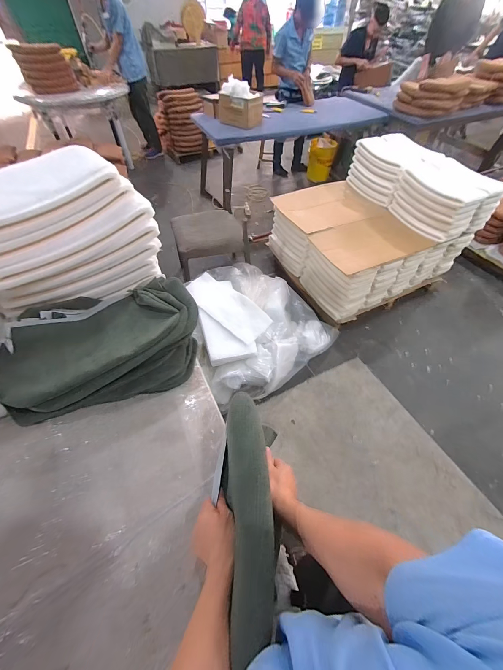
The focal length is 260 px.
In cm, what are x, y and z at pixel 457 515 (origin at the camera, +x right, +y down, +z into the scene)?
(92.3, 80.8, 117.7)

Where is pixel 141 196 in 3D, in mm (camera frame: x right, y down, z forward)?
(-331, -415, 786)

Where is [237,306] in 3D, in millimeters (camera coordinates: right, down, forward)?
(-87, -173, 1610)

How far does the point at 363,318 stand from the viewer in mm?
1904

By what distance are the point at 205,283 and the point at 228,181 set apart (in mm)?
1286

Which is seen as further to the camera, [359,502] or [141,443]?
[359,502]

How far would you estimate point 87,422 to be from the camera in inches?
28.06

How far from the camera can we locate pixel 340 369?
169.7cm

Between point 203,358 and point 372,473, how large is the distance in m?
1.07

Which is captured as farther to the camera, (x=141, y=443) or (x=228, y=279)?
(x=228, y=279)

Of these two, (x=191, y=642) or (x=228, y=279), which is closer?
(x=191, y=642)

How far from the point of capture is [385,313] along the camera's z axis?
1.99 m

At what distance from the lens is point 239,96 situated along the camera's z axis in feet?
6.79

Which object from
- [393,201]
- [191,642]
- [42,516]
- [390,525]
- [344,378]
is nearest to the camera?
[191,642]

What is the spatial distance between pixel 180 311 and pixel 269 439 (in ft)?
1.39

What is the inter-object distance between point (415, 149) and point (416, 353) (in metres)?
1.38

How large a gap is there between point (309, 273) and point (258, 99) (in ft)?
5.01

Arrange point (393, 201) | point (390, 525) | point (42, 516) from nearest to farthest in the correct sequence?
point (42, 516)
point (390, 525)
point (393, 201)

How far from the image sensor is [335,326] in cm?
190.1

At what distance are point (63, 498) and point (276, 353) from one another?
111.5 centimetres

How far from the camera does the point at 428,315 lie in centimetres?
200.1

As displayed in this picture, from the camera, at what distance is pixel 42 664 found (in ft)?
1.48

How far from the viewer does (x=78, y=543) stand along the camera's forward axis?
555 millimetres
